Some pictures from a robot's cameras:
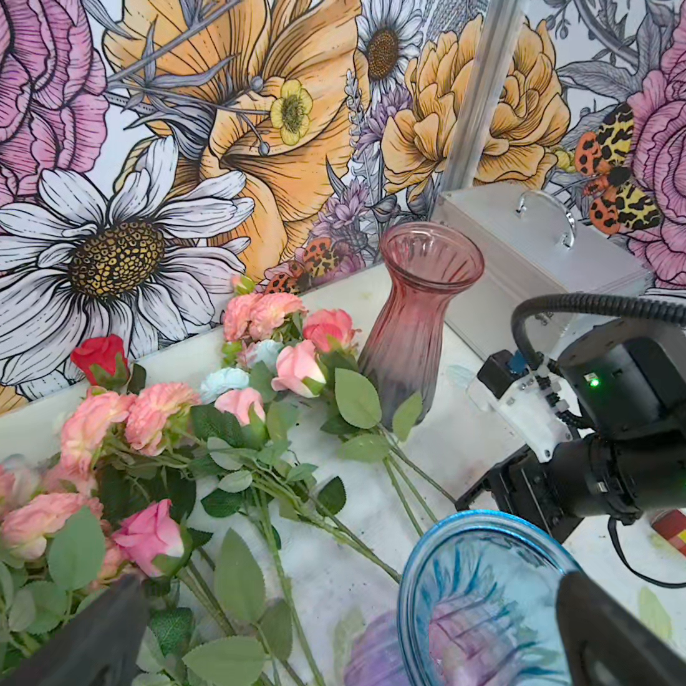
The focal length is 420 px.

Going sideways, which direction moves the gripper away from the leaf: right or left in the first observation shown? right
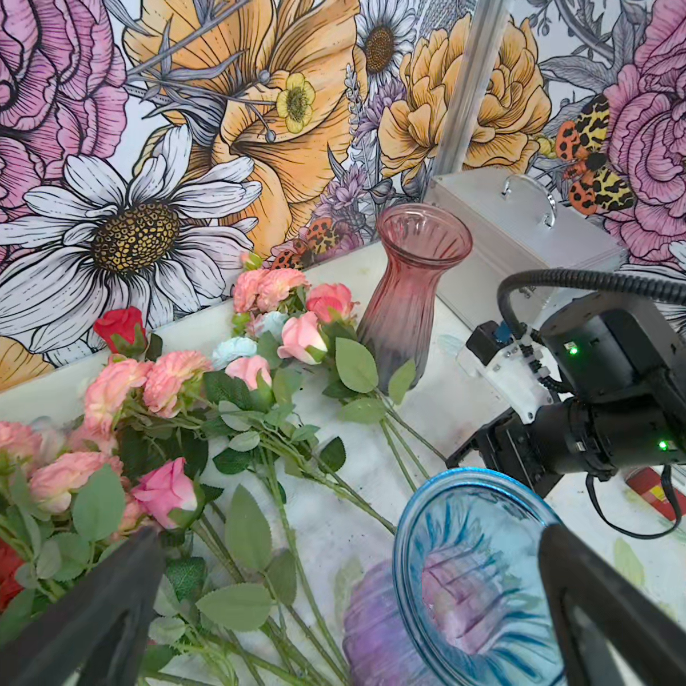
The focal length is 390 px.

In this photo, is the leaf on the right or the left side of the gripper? left
